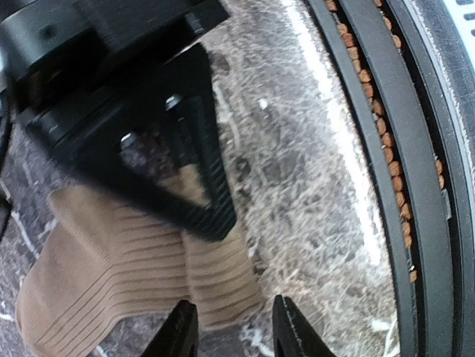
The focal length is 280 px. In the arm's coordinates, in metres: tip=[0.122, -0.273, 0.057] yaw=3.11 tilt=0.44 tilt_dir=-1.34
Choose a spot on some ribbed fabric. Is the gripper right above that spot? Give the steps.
Ribbed fabric: pixel (111, 265)
Going straight down, the gripper lands at: (243, 276)
Offset right in the picture ~ -0.079 m
Offset up in the picture ~ -0.004 m
Picture right, in the arm's axes = (cos(yaw), sin(yaw)) = (cos(3.11), sin(3.11)) = (-1.000, 0.032)
Picture up, in the arm's axes = (-sin(yaw), cos(yaw)) = (-0.032, -1.000)
Move = offset right * picture right + offset up * picture up = -0.079 * (-1.000, 0.032) + (-0.004) * (-0.032, -1.000) = (0.079, 0.001) m
New position = tip + move = (0.122, -0.273) + (0.079, 0.001) = (0.201, -0.272) m
Distance to move = sqrt(0.079**2 + 0.001**2) = 0.079 m
Lined up (within 0.02 m)? 0.079 >= 0.02, so no
